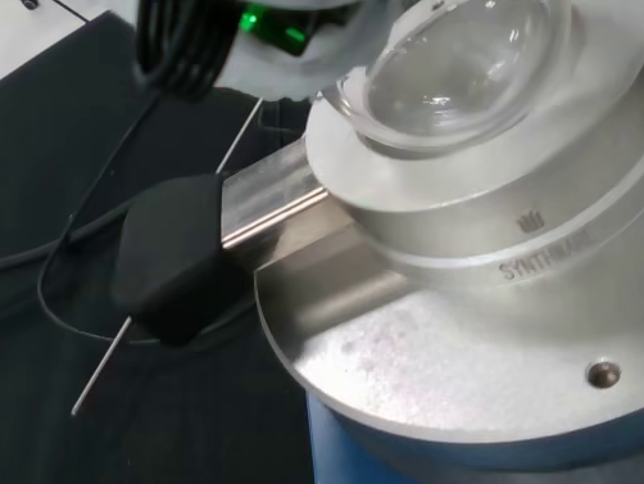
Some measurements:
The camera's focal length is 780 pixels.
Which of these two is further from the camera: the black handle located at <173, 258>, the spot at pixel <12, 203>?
The spot at pixel <12, 203>
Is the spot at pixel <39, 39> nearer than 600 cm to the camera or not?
Yes
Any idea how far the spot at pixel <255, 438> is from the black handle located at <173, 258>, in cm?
13.1 cm
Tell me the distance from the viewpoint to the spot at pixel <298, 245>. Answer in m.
0.185 m
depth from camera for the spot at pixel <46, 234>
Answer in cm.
48.9 cm
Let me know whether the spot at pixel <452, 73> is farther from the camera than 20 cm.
No
